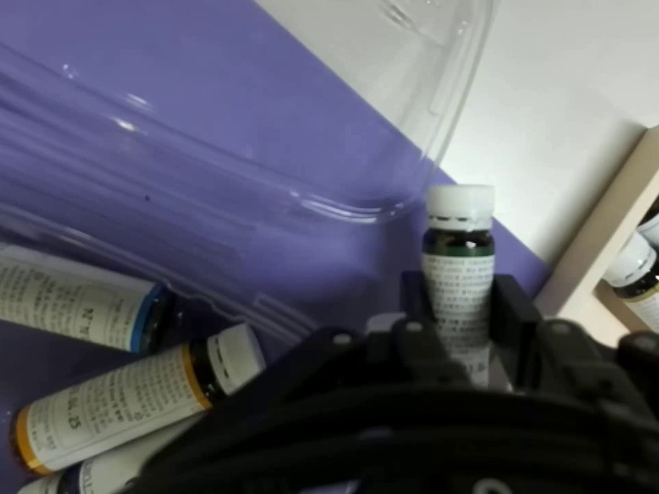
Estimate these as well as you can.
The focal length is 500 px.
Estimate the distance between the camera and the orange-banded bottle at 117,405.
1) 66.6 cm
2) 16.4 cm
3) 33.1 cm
2

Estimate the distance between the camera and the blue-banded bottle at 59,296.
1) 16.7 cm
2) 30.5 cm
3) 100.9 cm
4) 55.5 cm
1

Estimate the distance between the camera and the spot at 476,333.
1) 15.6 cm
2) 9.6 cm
1

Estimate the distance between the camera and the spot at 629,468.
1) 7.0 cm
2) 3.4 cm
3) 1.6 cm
1

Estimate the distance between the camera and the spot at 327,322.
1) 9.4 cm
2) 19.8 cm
2

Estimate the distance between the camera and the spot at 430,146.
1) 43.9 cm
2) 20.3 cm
2

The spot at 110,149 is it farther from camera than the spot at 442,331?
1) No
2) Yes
2

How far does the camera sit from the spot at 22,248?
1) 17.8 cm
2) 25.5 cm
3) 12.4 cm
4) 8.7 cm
1

